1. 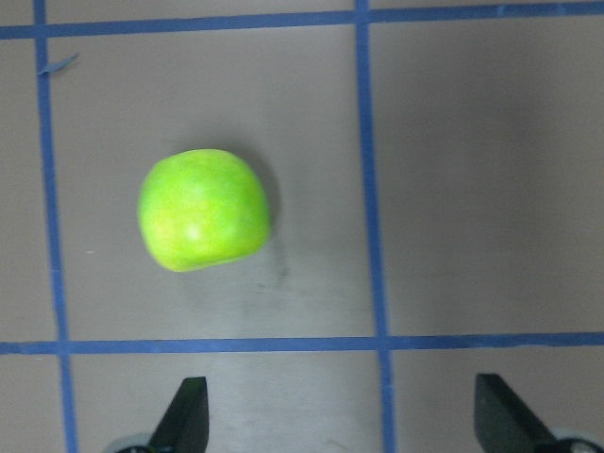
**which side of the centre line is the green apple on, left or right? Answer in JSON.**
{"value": "left"}

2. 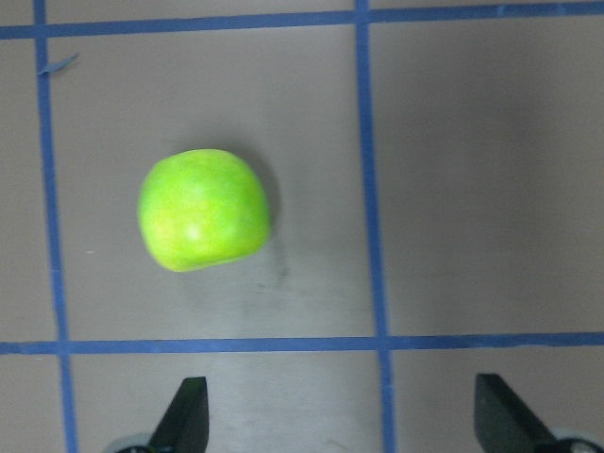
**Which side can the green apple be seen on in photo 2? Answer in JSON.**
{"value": "left"}

